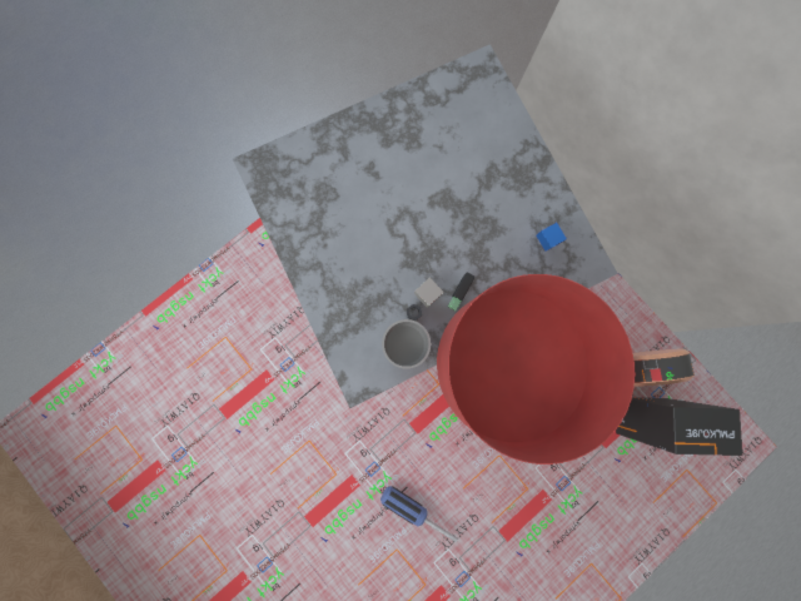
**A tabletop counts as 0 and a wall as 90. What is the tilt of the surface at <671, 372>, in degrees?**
4

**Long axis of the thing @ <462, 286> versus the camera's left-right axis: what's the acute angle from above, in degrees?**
61

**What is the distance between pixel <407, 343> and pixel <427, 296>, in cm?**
6.8

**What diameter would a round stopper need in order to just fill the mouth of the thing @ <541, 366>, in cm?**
19.8

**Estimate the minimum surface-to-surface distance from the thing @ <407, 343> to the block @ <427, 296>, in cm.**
2.8

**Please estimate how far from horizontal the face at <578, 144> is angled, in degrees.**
90

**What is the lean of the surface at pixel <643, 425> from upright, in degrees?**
0

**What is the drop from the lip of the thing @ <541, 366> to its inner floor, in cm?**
10.9

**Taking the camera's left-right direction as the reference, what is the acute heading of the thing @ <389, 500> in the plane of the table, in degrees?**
32

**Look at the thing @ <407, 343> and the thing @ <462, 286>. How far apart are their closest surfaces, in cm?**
4.8

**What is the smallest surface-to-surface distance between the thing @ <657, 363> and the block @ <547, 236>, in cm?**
16.0

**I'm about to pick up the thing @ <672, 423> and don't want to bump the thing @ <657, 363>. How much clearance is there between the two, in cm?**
1.8

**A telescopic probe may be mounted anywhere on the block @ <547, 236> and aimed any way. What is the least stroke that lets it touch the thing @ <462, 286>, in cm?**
10.5

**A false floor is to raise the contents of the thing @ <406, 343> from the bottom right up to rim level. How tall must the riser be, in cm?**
4.2

